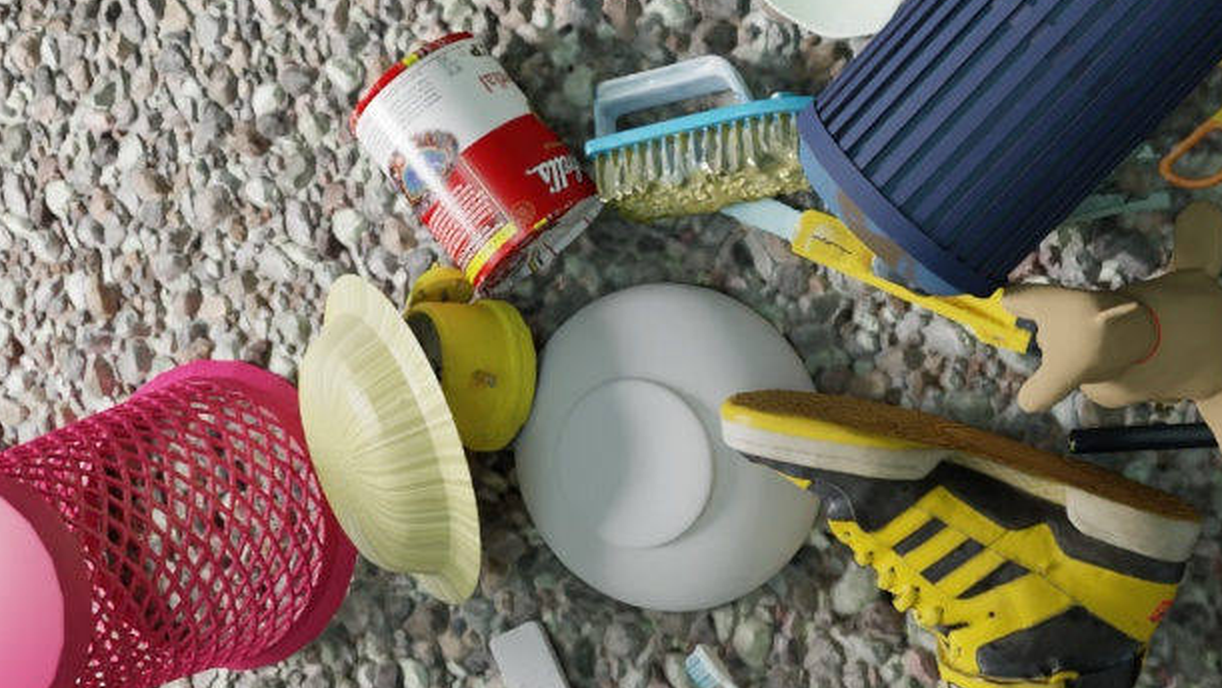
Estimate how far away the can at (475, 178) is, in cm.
98.8
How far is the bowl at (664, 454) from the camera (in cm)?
96.9
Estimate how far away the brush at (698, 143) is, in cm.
96.5
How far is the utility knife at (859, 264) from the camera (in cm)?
95.8
